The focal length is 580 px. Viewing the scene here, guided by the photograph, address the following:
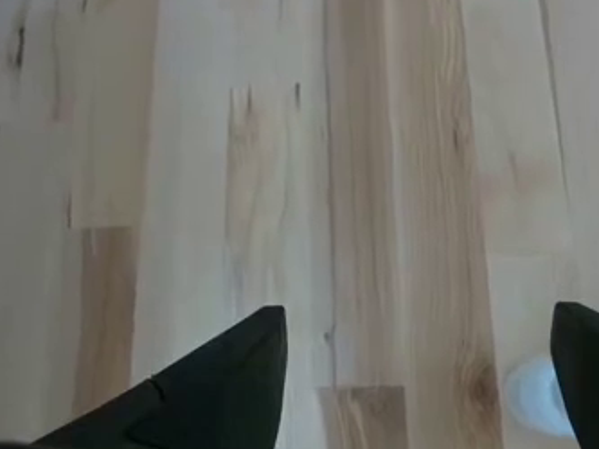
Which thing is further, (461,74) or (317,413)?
(461,74)

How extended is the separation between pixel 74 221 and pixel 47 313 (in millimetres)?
49

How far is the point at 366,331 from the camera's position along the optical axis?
28.1 cm

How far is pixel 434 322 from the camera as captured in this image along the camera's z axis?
0.910 feet

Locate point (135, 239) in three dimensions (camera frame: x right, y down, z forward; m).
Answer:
(-0.084, 0.008, 0.313)

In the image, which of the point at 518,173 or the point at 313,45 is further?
the point at 313,45

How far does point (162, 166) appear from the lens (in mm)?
323

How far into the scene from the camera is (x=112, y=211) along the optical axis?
319 mm

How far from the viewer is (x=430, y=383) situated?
0.884ft

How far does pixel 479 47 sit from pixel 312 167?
0.382 feet

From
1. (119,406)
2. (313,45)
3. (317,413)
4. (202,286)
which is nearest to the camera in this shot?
(119,406)

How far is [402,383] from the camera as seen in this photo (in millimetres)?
272

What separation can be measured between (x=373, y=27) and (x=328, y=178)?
0.095m

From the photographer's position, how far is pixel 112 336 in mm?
299

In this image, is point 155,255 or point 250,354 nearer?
point 250,354

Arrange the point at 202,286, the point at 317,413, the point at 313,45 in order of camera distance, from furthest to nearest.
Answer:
the point at 313,45 > the point at 202,286 > the point at 317,413

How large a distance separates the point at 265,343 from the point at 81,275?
0.804ft

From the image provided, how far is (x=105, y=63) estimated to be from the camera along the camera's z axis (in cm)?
34.8

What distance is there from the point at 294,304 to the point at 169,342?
63 mm

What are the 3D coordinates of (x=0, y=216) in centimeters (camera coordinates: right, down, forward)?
(-15.7, -0.4, 32.8)

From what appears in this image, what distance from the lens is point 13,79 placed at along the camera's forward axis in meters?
0.353

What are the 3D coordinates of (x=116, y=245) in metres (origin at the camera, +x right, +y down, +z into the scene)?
(-0.094, 0.011, 0.313)

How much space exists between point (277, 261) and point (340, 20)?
145mm
